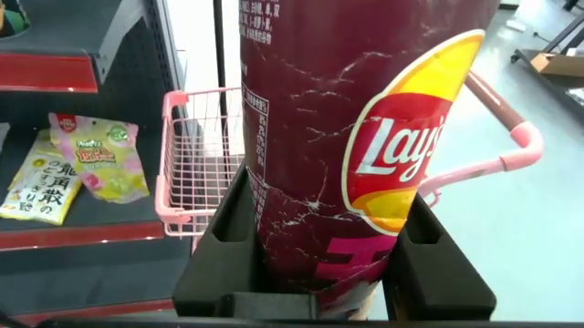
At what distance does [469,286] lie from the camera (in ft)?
0.228

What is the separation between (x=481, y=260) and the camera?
1398mm

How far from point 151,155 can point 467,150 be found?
5.921 feet

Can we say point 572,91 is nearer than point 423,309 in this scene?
No

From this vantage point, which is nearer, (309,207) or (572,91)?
(309,207)

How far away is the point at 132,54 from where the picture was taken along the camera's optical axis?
2.194ft

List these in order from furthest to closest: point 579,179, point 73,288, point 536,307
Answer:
point 579,179 → point 536,307 → point 73,288

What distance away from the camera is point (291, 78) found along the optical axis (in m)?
0.054

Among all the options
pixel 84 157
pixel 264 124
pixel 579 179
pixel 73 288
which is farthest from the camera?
pixel 579 179

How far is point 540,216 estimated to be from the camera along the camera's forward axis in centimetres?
158.9

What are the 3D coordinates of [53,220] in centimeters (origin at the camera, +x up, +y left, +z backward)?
(-11.7, 50.2, -63.9)

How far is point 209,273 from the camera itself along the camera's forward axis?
0.072m

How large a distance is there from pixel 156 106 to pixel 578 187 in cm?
229.0

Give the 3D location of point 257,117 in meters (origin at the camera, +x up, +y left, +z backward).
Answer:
(0.010, 0.007, -0.063)

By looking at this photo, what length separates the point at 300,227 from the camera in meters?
0.071

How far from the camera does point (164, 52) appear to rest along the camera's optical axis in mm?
677

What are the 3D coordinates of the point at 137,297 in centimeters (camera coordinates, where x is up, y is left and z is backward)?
(-41.1, 47.3, -93.5)

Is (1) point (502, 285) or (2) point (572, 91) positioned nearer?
(1) point (502, 285)

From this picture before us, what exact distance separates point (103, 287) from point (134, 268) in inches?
3.84

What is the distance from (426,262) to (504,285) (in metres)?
1.655

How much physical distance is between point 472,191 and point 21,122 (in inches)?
75.34

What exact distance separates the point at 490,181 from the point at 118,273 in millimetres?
1859

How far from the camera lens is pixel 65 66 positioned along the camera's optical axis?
0.353m
